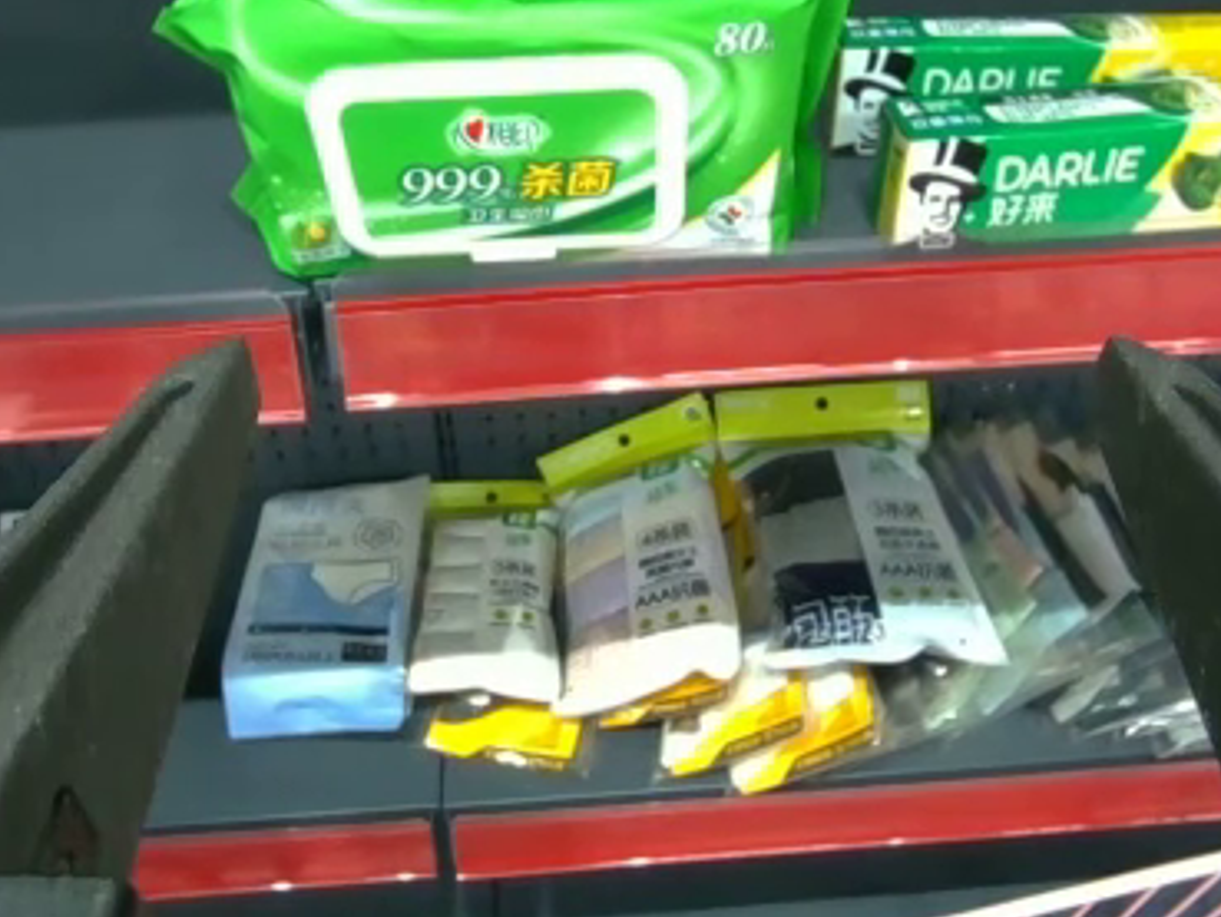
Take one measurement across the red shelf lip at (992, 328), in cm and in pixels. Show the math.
Real size ≈ 4.0 cm
Endpoints: (988, 260), (995, 366)
Size in pixels = √((995 - 988)² + (366 - 260)²) = 106 px
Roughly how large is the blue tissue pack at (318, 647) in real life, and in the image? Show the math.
Real size ≈ 17.4 cm
Endpoints: (311, 733), (333, 492)
Size in pixels = √((333 - 311)² + (733 - 492)²) = 242 px
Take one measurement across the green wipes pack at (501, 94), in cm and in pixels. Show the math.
Real size ≈ 18.4 cm
Endpoints: (235, 111), (829, 74)
Size in pixels = √((829 - 235)² + (111 - 74)²) = 595 px
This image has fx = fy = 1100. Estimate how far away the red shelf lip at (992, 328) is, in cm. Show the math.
Distance from the camera = focal length · real size / size in pixels = 1100 · 4.0 / 106 = 41.5 cm
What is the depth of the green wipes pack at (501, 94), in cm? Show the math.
Distance from the camera = focal length · real size / size in pixels = 1100 · 18.4 / 595 = 34.0 cm
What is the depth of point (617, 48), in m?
0.321
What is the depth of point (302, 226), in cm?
36.7
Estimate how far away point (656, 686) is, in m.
0.701
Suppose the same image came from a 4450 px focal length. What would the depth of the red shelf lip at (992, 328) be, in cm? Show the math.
Distance from the camera = focal length · real size / size in pixels = 4450 · 4.0 / 106 = 167.9 cm
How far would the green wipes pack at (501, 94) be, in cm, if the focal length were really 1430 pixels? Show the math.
Distance from the camera = focal length · real size / size in pixels = 1430 · 18.4 / 595 = 44.2 cm
